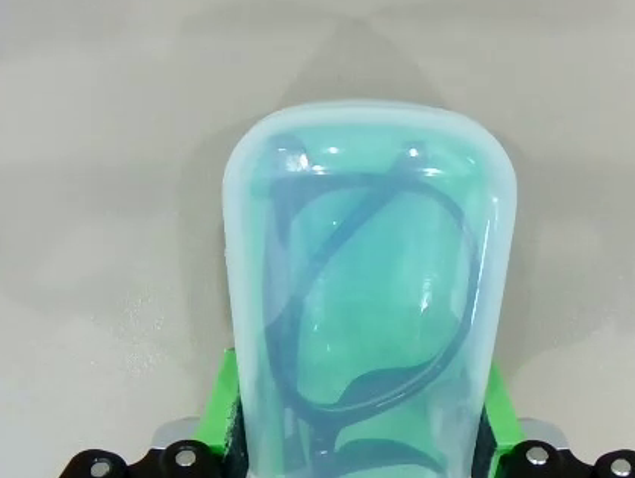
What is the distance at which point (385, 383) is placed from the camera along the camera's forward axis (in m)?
0.118

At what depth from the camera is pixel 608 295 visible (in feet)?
0.450

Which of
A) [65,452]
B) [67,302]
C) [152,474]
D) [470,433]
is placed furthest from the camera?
[65,452]

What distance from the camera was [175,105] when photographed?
0.128 m

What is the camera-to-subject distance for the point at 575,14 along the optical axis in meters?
0.111

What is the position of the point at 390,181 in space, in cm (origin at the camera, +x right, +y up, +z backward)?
(1.5, 1.2, -11.2)

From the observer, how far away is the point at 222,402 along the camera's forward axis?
11.9 cm

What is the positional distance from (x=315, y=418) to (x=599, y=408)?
0.096 metres

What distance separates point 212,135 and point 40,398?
11.3 centimetres

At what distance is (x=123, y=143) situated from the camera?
132 mm

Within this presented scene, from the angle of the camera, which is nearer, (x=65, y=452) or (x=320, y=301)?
(x=320, y=301)

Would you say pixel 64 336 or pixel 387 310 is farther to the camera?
pixel 64 336

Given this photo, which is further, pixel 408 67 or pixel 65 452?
pixel 65 452

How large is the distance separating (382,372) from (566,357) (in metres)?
0.064

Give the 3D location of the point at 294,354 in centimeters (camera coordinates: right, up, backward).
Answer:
(-0.5, -2.5, -11.8)

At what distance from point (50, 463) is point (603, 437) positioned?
0.655 ft

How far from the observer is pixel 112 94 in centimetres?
12.8

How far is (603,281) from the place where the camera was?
0.136m

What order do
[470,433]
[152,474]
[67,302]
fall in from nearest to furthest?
[152,474] → [470,433] → [67,302]

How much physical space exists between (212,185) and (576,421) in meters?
0.131

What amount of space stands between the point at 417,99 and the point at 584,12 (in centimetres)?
4.6

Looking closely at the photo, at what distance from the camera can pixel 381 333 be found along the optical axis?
0.117 metres

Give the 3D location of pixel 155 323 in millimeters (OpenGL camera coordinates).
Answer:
(-47, -24, -151)
